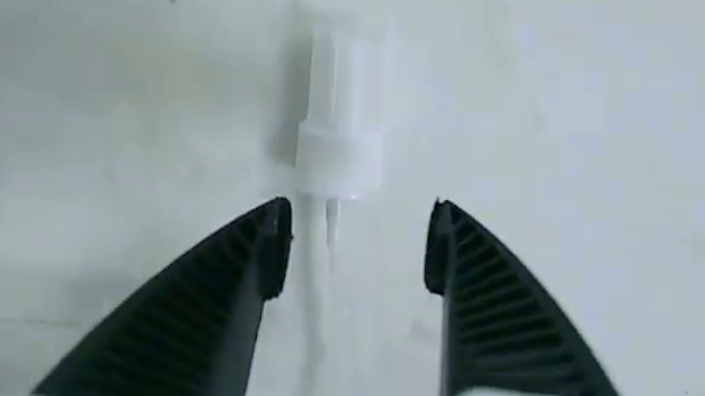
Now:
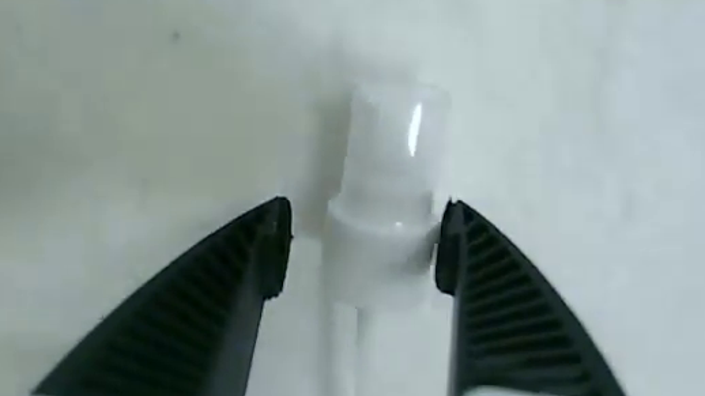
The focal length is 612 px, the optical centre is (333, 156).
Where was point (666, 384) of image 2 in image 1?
[578, 289]
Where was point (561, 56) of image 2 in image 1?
[467, 11]
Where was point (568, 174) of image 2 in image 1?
[480, 108]
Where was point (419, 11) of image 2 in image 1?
out of view
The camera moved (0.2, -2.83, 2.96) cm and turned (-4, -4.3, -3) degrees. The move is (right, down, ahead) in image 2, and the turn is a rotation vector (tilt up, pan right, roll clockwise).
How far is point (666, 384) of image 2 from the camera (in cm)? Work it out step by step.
Match in image 1: (578, 289)
Lens distortion: small
Without the rotation = (578, 289) rotated by (4, 4.3, 3) degrees = (623, 263)
Disparity in y = 263 - 384 = -121 px
Pixels from centre = 263 - 156 = 107 px
Depth = (focal length × move down - pixels from centre × move ahead) / disparity = (612 × (-2.83) - 107 × 2.96) / (-121) = (-1731.96 - 316.72) / (-121) = -2048.68 / (-121) = 16.9 cm
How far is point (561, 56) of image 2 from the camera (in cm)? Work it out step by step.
Match in image 1: (467, 11)
Lens distortion: small
Without the rotation = (467, 11) rotated by (4, 4.3, 3) degrees = (528, -30)
Disparity in y = -30 - 56 = -86 px
Pixels from centre = -30 - 156 = -186 px
Depth = (focal length × move down - pixels from centre × move ahead) / disparity = (612 × (-2.83) - (-186) × 2.96) / (-86) = (-1731.96 - (-550.56)) / (-86) = -1181.4 / (-86) = 13.7 cm
